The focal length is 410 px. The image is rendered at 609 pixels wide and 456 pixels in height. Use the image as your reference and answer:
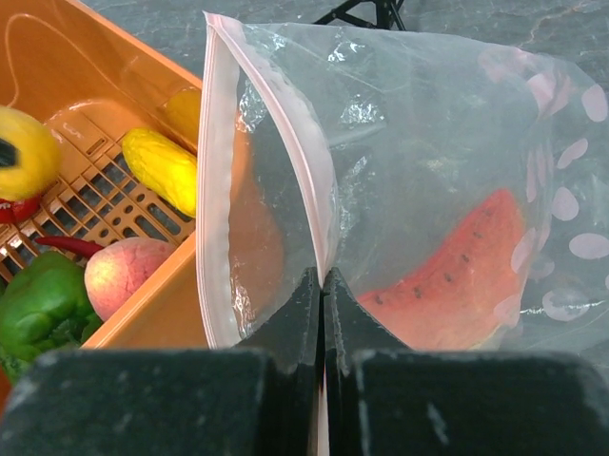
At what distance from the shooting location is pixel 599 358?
282 mm

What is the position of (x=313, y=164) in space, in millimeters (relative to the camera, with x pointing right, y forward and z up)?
(3, 137, 21)

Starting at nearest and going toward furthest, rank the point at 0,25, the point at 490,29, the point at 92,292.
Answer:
the point at 92,292 → the point at 0,25 → the point at 490,29

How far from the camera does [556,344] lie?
0.291 m

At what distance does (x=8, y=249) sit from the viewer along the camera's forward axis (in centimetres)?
41.1

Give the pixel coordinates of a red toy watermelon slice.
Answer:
[463,275]

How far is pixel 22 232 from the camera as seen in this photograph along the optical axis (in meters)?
0.418

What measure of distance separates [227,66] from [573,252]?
0.293 metres

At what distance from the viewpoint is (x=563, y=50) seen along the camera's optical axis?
0.405 meters

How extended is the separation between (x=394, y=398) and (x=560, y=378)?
0.044 ft

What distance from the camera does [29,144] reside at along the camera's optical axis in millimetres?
276

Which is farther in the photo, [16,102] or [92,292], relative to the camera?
[16,102]

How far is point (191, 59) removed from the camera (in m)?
0.515

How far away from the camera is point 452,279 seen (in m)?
0.242

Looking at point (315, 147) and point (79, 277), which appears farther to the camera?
point (79, 277)

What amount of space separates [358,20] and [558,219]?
0.975ft

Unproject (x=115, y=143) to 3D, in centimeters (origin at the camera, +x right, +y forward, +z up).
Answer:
(-19.9, 44.5, 8.9)

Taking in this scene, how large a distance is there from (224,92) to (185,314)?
117mm
